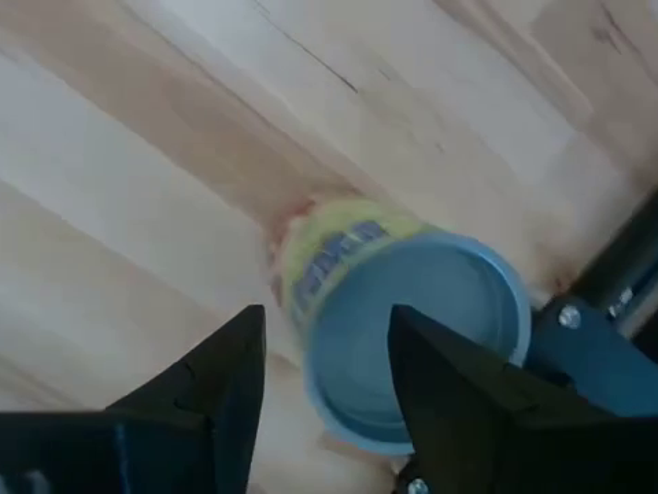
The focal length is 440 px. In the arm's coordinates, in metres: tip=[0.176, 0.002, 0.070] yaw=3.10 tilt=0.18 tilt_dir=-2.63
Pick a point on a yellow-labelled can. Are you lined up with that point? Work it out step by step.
Yellow-labelled can: pixel (370, 305)
Spot straight below the gripper: (323, 324)
Offset right in the picture ≈ 0.013 m
Offset up in the picture ≈ 0.003 m
Picture right, in the arm's axes = (cos(yaw), sin(yaw)) = (cos(3.10), sin(3.10)) = (-0.999, 0.042)
Picture up, in the arm's axes = (-sin(yaw), cos(yaw)) = (-0.042, -0.999)
Move = offset right × picture right + offset up × picture up = 0.013 × (-0.999, 0.042) + 0.003 × (-0.042, -0.999) = (-0.013, -0.002) m
New position = tip + move = (0.176, 0.002) + (-0.013, -0.002) = (0.163, 0.000) m
Length of the move = √((-0.013)² + (-0.002)²) = 0.013 m
Lined up (within 0.02 m)? 0.013 < 0.02, so yes
